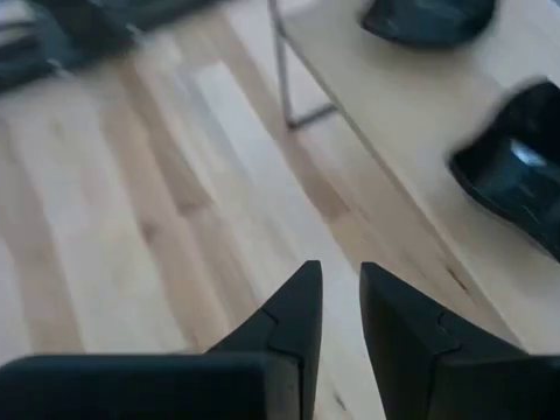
Q1. Give me the range from the camera to the spot at pixel (543,176). I need it in cm. No need to be exact. Digits only.
A1. 22

Q2. Which is the closer of the two, the spot at pixel (323,149) or the spot at pixel (501,299)?
A2. spot at pixel (501,299)

Q3. In this picture, how far from the camera is the spot at pixel (498,263)? I need it in cm. No need to be exact. Digits only.
A3. 21

Q4. Which one is more distant from the lens: the spot at pixel (54,82) or the spot at pixel (243,214)?
A4. spot at pixel (54,82)

Q5. Let me know the depth of the spot at pixel (134,196). I need it in cm. No need to be exact. Digits only.
A5. 43

Q6. How far is it from the spot at pixel (323,149) over to the spot at pixel (501,299)? I need it in cm. No need to be exact. Digits only.
A6. 26

